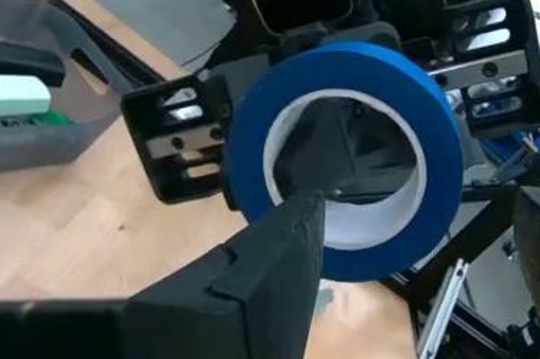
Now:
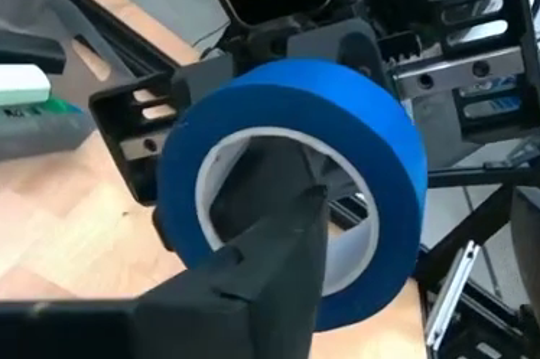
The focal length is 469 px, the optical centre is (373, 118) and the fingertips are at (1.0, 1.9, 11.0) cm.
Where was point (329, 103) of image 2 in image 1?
[391, 66]
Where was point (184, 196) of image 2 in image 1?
[250, 157]
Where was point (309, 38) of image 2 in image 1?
[342, 37]
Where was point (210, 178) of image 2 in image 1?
[277, 137]
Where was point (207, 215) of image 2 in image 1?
[271, 172]
